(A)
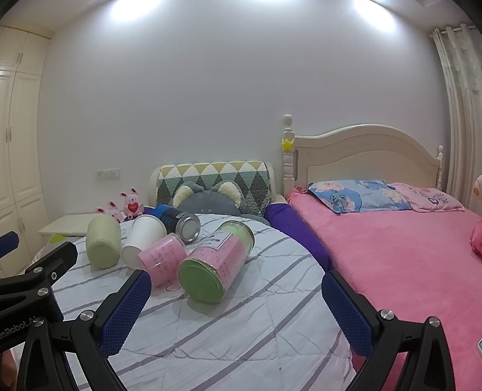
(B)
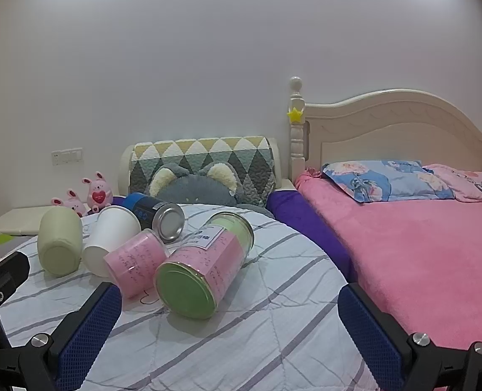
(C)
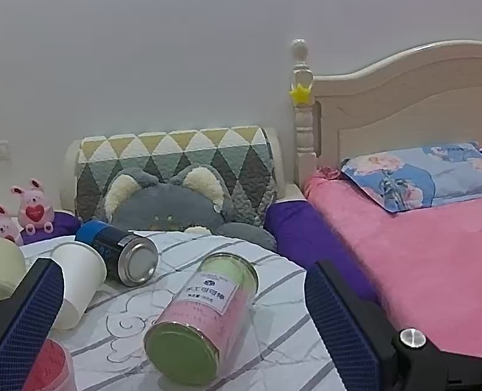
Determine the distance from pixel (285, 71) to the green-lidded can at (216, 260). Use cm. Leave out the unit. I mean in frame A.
134.0
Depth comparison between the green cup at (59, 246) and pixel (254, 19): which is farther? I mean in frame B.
pixel (254, 19)
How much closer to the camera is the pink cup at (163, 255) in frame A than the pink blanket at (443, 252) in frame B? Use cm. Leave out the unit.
29.6
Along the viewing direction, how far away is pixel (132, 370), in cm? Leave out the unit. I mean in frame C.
29.1
